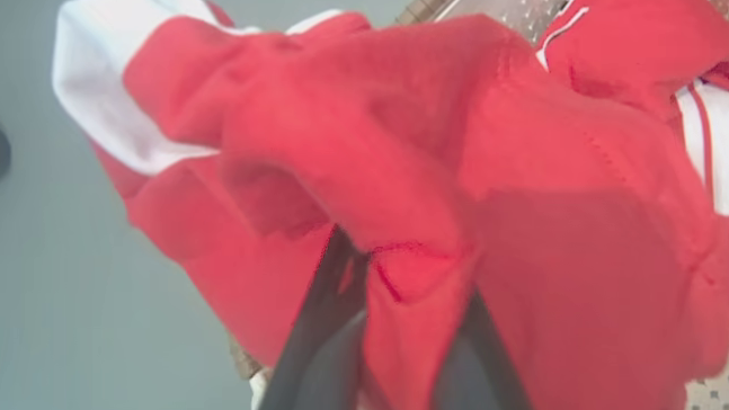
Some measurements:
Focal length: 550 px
Q1. distance camera point <150, 401>
Measure in meters. Roughly is fine.
A1. 0.47 metres

Q2. please estimate depth for point <570, 48>
Measure in meters. Roughly is fine.
A2. 0.25 metres

Q3. distance camera point <172, 297>
Measure in meters. Roughly is fine.
A3. 0.46 metres

Q4. Compare the depth of point <602, 59> and point <33, 157>; which is closer to the camera?
A4. Point <602, 59>

Q5. does point <682, 60> sit further than 0.1 metres away from the lens
A5. Yep

Q6. What's the 3D distance point <33, 157> to point <602, 59>? Measure in meters. Roughly is fine.
A6. 0.50 metres

